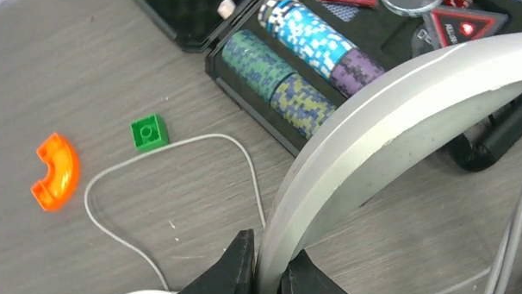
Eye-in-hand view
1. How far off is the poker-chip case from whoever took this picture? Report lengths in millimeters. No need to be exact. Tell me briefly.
359 millimeters from the camera.
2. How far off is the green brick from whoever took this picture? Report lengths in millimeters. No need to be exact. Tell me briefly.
404 millimeters from the camera.
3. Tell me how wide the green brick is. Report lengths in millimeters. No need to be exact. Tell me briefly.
It measures about 38 millimeters.
